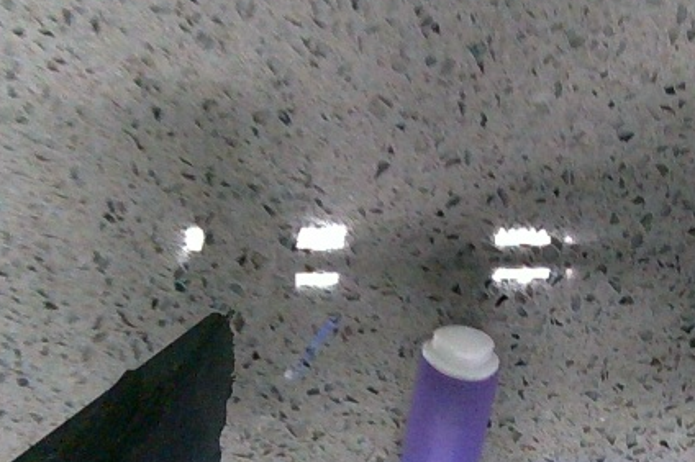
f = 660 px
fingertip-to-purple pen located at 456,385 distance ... 21 mm
